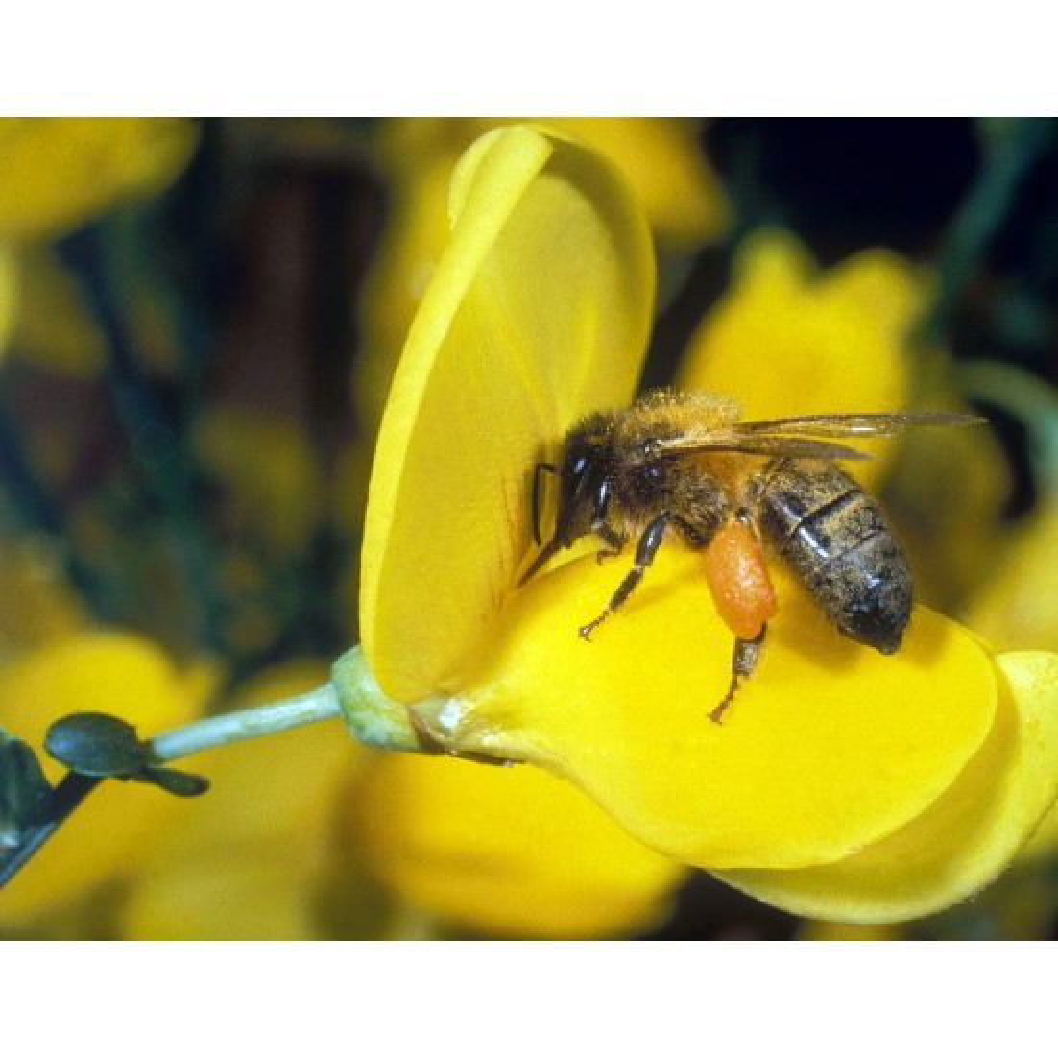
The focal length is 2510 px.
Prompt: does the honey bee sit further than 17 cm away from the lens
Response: no

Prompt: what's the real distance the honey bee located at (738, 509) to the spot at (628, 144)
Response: 1.9 cm

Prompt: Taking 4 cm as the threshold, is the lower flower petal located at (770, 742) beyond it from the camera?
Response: yes

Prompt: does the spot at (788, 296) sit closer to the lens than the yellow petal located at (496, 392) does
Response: no

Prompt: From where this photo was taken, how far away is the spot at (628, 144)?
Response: 9.6 cm

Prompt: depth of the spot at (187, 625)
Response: 9.7 cm

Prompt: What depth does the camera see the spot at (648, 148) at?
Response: 9.6 cm

